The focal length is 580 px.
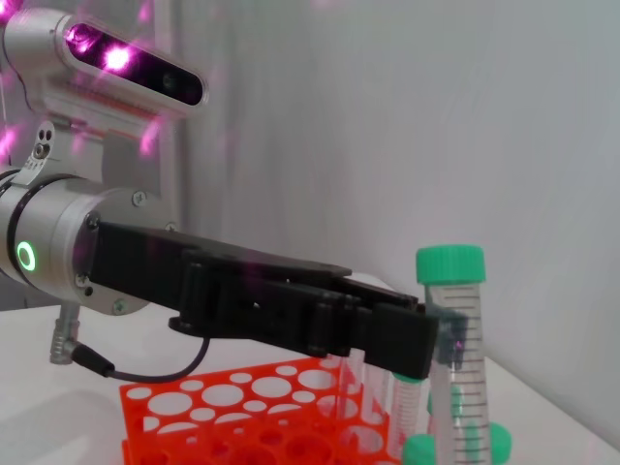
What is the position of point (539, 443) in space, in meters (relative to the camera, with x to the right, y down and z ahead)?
(0.179, 0.168, 0.476)

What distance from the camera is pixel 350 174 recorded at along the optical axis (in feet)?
2.65

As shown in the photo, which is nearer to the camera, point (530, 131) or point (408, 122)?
point (530, 131)

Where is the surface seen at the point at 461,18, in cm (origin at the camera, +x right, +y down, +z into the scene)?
(14.7, -21.9, 60.1)

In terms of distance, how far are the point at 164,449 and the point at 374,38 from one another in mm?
550

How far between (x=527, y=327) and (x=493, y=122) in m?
0.20

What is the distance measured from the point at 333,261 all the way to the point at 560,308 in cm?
38.9

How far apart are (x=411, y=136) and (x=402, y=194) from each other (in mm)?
71

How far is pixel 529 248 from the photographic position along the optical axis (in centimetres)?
54.8

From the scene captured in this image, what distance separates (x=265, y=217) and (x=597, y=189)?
65.3 centimetres

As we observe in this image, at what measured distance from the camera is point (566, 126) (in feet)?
1.65

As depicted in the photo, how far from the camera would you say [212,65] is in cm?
120.7

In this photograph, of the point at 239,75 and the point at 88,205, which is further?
the point at 239,75

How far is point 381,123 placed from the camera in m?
0.73

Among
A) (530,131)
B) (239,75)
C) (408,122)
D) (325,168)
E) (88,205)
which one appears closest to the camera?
(88,205)

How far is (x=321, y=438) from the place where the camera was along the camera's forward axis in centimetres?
39.1

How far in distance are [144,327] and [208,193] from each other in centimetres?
74.6

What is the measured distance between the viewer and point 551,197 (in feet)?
1.72

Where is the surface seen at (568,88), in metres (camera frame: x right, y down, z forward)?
(0.212, -0.123, 0.500)

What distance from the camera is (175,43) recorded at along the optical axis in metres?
1.16

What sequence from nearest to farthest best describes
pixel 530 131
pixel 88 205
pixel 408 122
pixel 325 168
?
1. pixel 88 205
2. pixel 530 131
3. pixel 408 122
4. pixel 325 168

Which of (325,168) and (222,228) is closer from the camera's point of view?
(325,168)

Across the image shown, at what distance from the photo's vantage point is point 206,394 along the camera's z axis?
449mm
